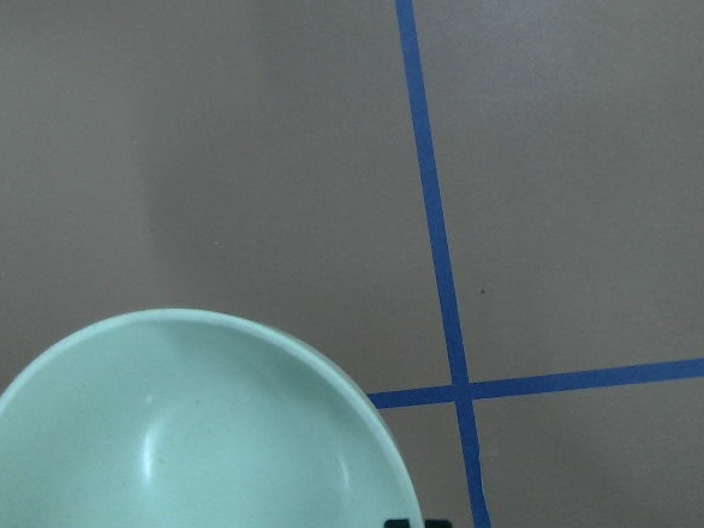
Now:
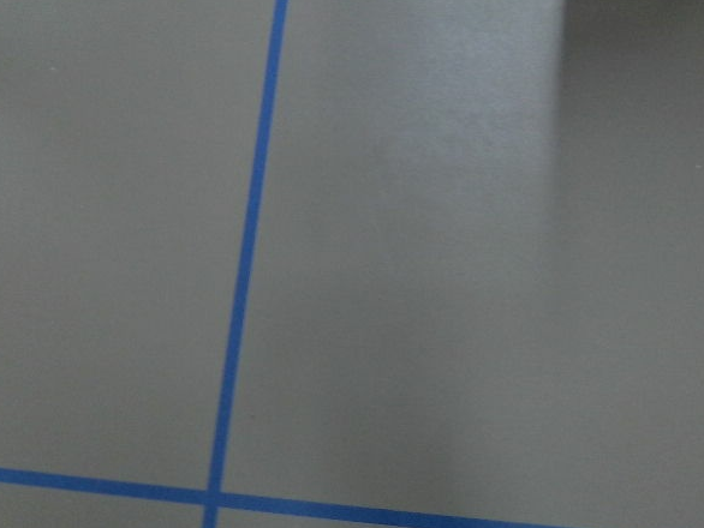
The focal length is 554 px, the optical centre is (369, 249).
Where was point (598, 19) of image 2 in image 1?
out of view
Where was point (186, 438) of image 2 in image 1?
[412, 333]
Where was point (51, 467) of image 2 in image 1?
hidden
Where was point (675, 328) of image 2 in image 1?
out of view
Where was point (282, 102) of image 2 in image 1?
out of view
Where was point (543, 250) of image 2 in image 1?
out of view
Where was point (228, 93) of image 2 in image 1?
out of view
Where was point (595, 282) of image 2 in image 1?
out of view
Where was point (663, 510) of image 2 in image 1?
out of view
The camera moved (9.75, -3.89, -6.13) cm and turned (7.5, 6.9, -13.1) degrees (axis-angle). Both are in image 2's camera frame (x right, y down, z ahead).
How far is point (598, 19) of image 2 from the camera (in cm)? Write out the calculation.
Match in image 1: out of view, so can't triangulate
Depth by eye ~ 41.0 cm
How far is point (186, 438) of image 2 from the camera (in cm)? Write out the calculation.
Match in image 1: (412, 333)
Lens distortion: small
Corrected for the turn = (412, 333) rotated by (-7.5, -6.9, 13.1) degrees = (317, 409)
Disparity in x = 317 - 186 = 131 px
Pixels from centre = 317 - 369 = -52 px
Depth = (focal length * move right - pixels from centre * move ahead) / disparity = (554 * 9.75 - (-52) * (-6.13)) / 131 = (5401.5 - 318.76) / 131 = 5082.74 / 131 = 38.8 cm
